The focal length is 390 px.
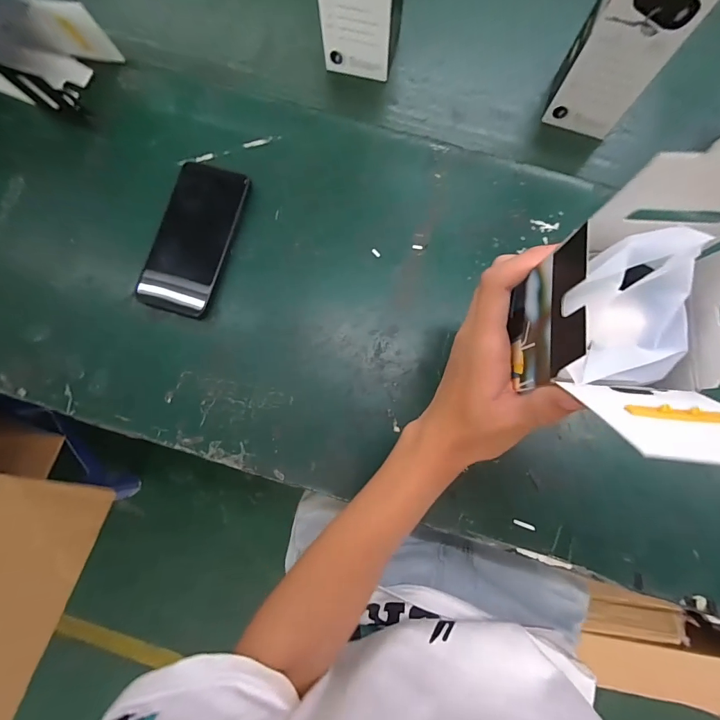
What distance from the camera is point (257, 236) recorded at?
42.0 cm

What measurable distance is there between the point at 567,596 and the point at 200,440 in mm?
484

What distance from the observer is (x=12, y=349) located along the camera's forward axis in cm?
40.0

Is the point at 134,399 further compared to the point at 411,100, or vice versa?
the point at 411,100

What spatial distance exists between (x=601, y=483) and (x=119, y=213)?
582mm

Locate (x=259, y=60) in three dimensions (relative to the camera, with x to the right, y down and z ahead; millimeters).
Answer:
(-124, -370, 477)

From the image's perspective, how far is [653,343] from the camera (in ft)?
0.62

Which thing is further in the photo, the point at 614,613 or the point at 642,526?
the point at 614,613

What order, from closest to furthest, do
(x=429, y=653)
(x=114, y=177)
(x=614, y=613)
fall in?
(x=429, y=653) → (x=114, y=177) → (x=614, y=613)

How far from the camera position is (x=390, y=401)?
0.39 metres

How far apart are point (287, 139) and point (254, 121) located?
0.05 m

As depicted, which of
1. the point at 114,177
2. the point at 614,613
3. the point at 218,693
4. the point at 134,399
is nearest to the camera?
the point at 218,693

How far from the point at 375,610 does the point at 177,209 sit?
48.1cm

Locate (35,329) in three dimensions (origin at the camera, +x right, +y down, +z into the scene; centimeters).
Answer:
(-33.7, -3.1, 40.0)

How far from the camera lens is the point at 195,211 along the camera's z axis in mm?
422

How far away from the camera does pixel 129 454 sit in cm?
106.8

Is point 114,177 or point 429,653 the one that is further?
point 114,177

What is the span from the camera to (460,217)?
42.6cm

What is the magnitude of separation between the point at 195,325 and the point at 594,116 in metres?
0.49

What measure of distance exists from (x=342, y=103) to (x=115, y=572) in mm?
1159

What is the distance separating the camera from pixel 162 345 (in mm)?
401

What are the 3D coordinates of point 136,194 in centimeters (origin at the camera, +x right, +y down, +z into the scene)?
(-25.1, -18.6, 43.4)

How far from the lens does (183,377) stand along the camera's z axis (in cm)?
39.8
